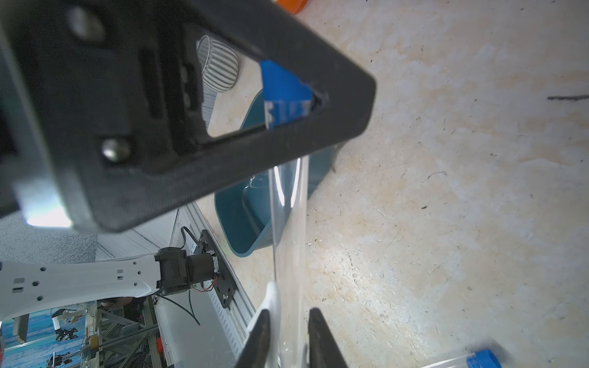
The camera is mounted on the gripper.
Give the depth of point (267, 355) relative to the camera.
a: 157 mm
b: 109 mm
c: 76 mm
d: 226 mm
c
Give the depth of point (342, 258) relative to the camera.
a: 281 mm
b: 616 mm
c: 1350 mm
a
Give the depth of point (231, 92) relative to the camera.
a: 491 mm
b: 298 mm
a
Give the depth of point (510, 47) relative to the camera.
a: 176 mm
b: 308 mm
a
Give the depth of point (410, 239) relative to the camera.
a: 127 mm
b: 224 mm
b
